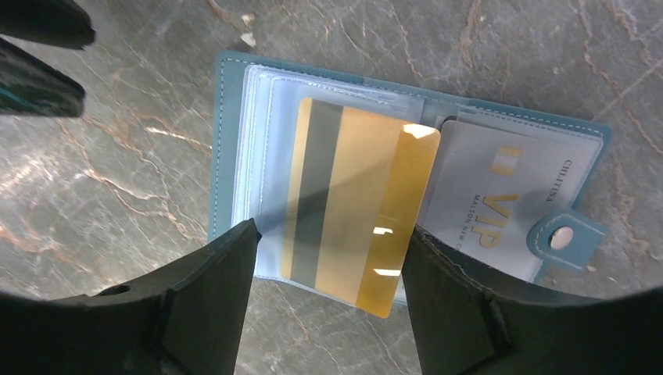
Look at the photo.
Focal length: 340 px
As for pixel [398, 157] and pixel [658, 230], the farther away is pixel [658, 230].
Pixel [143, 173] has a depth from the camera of 15.8 centimetres.
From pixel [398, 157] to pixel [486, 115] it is 4.2 centimetres.
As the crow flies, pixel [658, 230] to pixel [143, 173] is 23.6 centimetres.
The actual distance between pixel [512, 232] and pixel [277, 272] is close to 10.7 centimetres.
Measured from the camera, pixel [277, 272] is 15.9 centimetres away.
